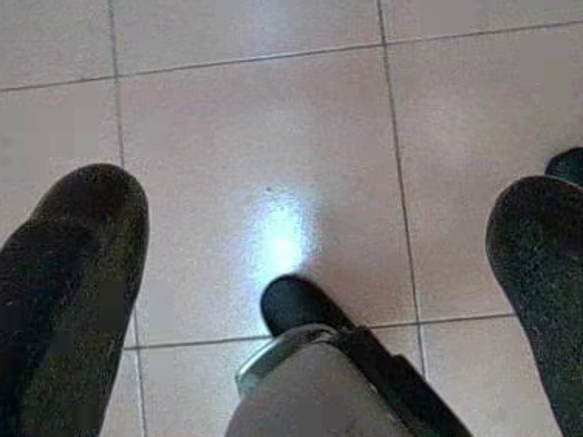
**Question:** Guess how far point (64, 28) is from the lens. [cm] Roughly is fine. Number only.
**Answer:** 66

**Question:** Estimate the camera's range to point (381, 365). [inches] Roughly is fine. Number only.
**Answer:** 11

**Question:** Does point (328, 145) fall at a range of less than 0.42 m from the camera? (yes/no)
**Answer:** No.

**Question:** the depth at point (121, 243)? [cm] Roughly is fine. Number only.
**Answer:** 9

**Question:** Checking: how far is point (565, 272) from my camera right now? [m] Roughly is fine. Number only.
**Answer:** 0.08

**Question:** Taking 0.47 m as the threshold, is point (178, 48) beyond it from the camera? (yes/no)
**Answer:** Yes.

